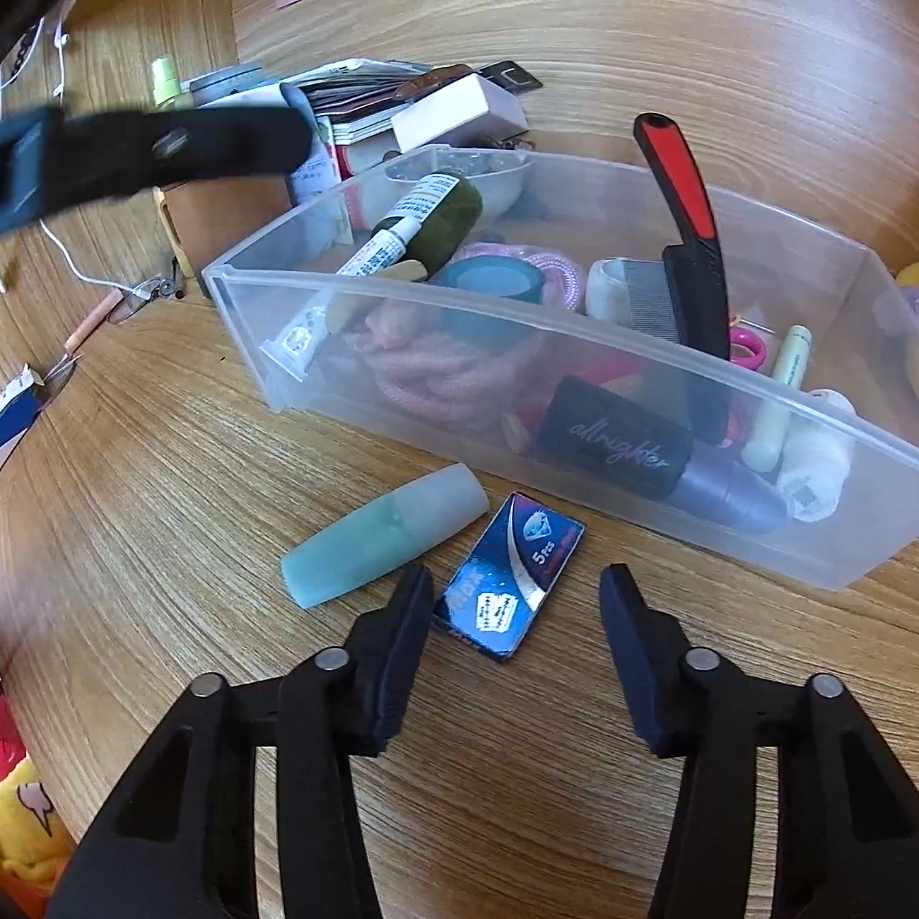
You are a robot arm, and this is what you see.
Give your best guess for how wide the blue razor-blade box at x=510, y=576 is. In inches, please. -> 1.1 inches.
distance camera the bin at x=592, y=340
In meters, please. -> 0.089 meters.
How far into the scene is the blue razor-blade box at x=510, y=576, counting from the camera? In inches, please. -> 5.1 inches.
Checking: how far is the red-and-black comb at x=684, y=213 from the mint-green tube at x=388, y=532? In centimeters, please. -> 17.2 centimeters.
